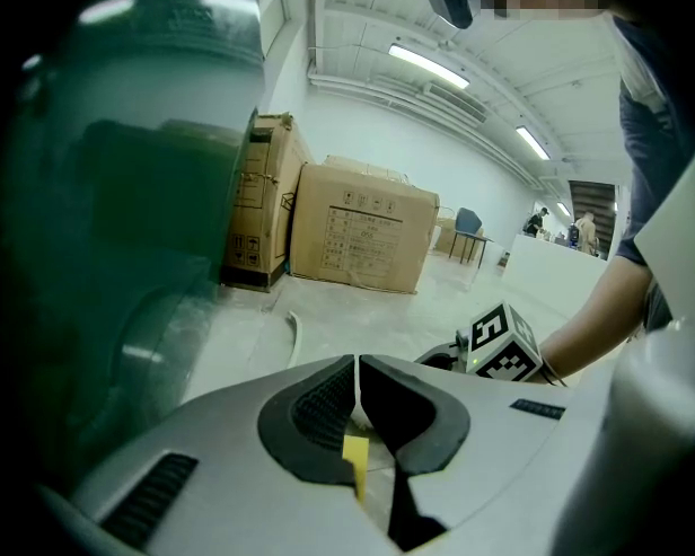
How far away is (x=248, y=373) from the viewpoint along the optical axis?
0.266m

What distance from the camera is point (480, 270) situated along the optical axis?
197.8 cm

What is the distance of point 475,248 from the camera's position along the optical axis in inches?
104.28

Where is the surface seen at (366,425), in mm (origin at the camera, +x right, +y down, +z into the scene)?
(27, 232, 218)

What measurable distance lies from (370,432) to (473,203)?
4417 millimetres

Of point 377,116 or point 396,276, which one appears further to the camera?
point 377,116

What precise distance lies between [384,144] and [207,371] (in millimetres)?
3562

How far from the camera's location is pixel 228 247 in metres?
0.484

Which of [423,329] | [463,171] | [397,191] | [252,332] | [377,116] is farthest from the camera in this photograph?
[463,171]

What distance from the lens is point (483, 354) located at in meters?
0.135

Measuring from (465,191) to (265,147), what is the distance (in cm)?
407.1

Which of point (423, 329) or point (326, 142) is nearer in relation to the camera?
point (423, 329)

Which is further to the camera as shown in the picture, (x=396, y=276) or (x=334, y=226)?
(x=396, y=276)

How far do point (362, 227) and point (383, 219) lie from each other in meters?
0.082

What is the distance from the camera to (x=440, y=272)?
4.333ft

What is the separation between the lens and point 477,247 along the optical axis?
2.680m

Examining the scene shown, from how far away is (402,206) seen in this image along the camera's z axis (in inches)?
23.32

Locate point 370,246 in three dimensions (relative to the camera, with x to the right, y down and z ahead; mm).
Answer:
(89, -123, 649)

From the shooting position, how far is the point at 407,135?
249.7cm

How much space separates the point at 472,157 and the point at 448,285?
3754 mm

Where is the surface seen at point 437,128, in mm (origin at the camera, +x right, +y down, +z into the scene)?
(1729, -2937, 2425)

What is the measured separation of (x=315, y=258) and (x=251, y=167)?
389 millimetres

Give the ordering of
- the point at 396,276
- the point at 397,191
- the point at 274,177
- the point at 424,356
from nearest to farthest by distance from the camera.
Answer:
the point at 424,356, the point at 274,177, the point at 397,191, the point at 396,276
